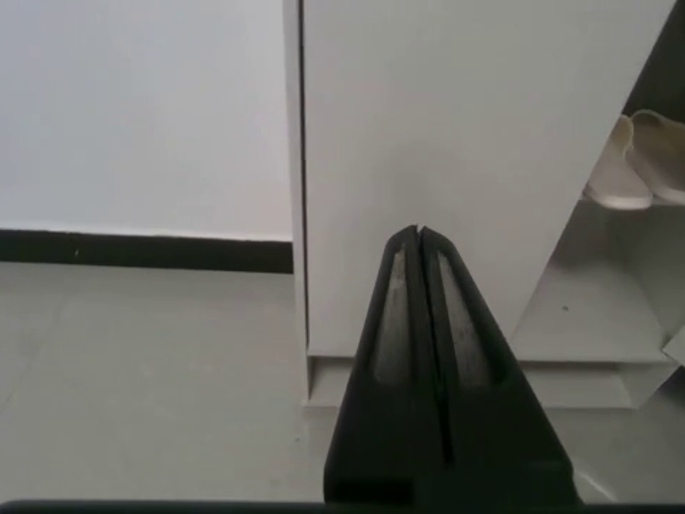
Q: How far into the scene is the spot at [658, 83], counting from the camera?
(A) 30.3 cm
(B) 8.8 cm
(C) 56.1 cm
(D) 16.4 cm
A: (C) 56.1 cm
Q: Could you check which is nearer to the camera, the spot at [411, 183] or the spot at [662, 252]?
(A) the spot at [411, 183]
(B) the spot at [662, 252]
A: (A) the spot at [411, 183]
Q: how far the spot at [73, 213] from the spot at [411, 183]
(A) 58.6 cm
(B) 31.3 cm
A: (A) 58.6 cm
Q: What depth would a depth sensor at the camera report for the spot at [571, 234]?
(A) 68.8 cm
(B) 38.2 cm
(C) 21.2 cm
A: (A) 68.8 cm
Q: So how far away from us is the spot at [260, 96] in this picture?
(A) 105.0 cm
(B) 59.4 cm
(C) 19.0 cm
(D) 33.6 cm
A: (B) 59.4 cm
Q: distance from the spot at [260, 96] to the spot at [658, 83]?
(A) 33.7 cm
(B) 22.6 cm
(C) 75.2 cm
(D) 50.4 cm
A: (D) 50.4 cm
